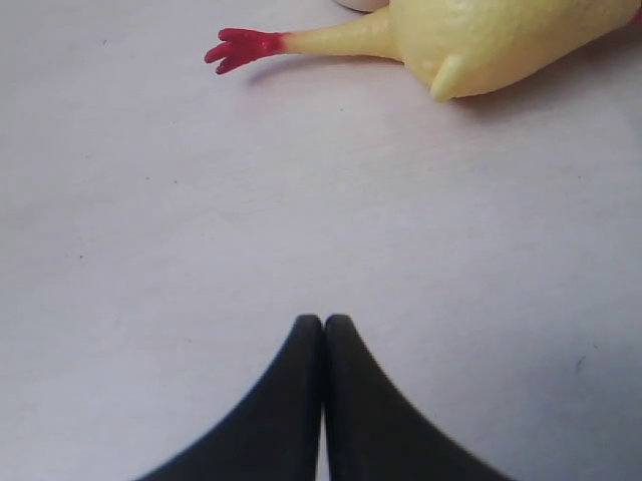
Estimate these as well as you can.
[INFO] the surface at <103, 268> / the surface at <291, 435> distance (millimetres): 210
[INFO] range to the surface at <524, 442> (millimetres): 199
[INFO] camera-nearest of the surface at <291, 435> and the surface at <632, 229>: surface at <291, 435>
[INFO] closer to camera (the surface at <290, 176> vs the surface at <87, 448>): surface at <87, 448>
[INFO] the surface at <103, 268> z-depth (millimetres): 250
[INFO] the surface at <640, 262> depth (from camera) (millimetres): 230
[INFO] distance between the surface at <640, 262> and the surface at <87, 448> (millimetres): 259
